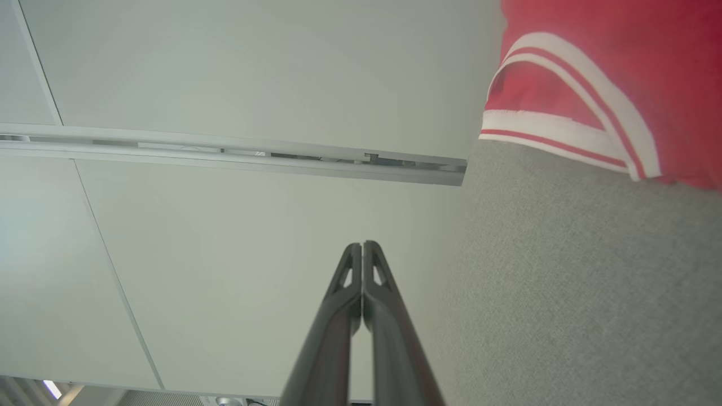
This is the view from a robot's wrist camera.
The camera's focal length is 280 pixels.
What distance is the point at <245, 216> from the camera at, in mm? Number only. 778
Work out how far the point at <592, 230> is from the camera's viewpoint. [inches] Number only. 6.9
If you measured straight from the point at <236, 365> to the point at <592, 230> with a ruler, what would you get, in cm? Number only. 116.2
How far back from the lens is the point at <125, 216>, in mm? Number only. 799
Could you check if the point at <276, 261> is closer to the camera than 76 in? Yes.
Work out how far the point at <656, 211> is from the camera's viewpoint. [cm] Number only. 13.7
